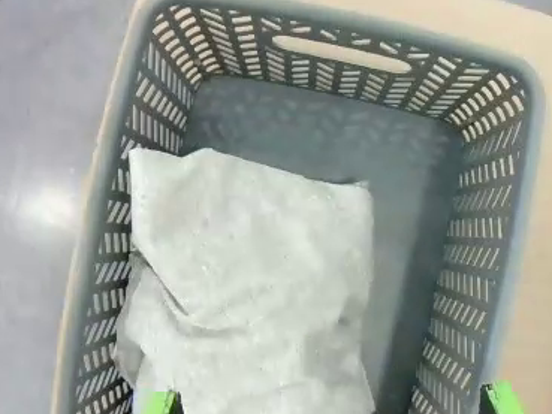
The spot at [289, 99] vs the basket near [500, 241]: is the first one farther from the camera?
yep

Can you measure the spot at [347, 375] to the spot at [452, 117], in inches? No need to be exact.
about 8 inches

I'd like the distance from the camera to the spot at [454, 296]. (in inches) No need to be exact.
about 13 inches

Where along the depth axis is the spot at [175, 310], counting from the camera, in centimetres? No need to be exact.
about 27 centimetres

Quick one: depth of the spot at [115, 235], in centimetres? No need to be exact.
about 30 centimetres

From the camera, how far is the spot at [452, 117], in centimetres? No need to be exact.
about 37 centimetres

